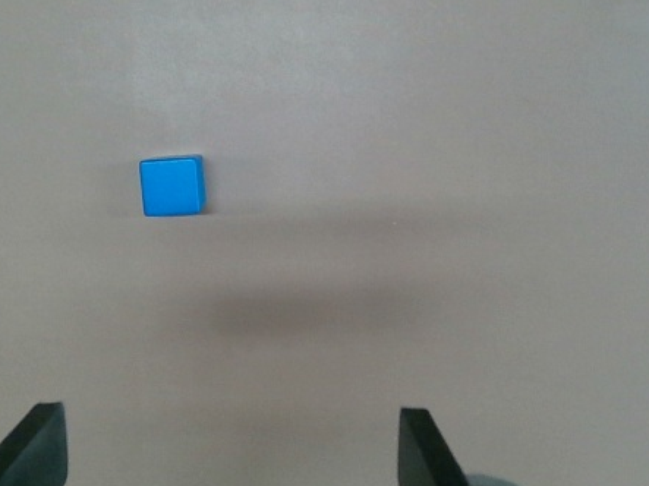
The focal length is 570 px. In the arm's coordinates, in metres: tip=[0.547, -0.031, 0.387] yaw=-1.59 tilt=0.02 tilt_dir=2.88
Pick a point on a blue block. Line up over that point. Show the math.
Blue block: pixel (172, 180)
Where the gripper would land: (261, 220)
Offset right in the image ~ -0.076 m
Offset up in the image ~ 0.044 m
Image right, in the arm's axes = (cos(yaw), sin(yaw)) = (cos(-1.59), sin(-1.59)) = (-0.019, -1.000)
Image up, in the arm's axes = (-sin(yaw), cos(yaw)) = (1.000, -0.019)
Move = offset right * image right + offset up * image up = -0.076 * (-0.019, -1.000) + 0.044 * (1.000, -0.019) = (0.045, 0.075) m
Target = tip + move = (0.547, -0.031) + (0.045, 0.075) = (0.592, 0.044) m
Distance to move = sqrt(0.045**2 + 0.075**2) = 0.087 m
Already lined up (within 0.02 m)? 0.087 >= 0.02, so no
